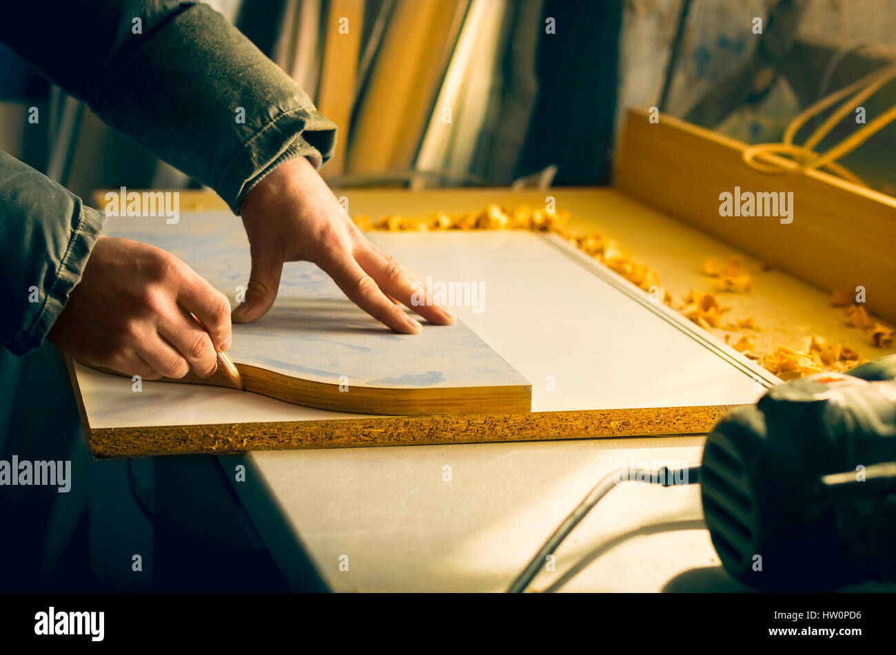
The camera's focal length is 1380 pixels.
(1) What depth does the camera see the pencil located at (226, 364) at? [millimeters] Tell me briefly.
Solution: 948 millimetres or so.
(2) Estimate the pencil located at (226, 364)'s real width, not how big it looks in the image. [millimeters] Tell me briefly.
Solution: Around 7 millimetres across.
